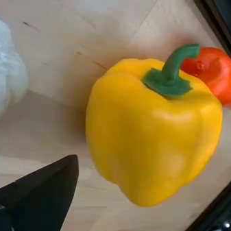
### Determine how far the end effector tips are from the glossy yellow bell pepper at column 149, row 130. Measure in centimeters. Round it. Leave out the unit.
2

